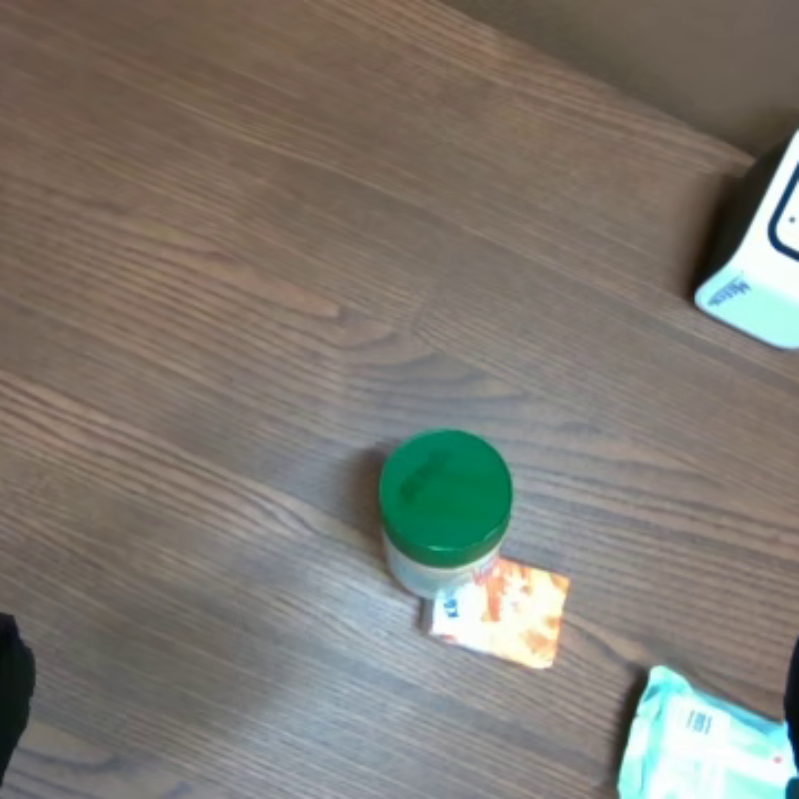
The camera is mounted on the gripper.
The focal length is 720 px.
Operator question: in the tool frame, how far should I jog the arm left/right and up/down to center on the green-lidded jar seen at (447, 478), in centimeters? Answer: The gripper should go 3 centimeters right and 12 centimeters down.
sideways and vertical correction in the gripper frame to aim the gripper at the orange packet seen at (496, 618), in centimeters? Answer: The alignment correction needed for the orange packet seen at (496, 618) in the gripper frame is 7 centimeters right and 22 centimeters down.
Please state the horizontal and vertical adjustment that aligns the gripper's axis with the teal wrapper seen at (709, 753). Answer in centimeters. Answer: The alignment correction needed for the teal wrapper seen at (709, 753) in the tool frame is 20 centimeters right and 31 centimeters down.
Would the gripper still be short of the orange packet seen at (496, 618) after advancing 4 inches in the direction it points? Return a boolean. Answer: True
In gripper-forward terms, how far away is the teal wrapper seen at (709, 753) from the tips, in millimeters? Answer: Approximately 224 millimeters.
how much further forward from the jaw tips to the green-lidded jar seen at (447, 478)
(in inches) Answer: Something like 9 inches.
